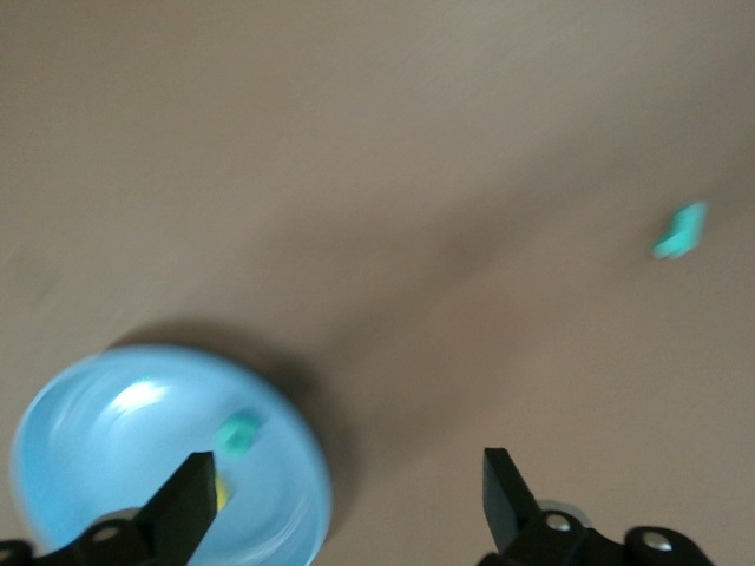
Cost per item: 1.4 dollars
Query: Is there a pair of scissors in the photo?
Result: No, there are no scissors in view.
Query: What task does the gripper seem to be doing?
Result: Putting small objects on a plate
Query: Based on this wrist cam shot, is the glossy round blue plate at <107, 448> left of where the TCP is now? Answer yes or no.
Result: Yes
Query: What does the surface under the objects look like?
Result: It is a plain beige-brown surface.
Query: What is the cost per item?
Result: The cost per item is 1.4 dollars.
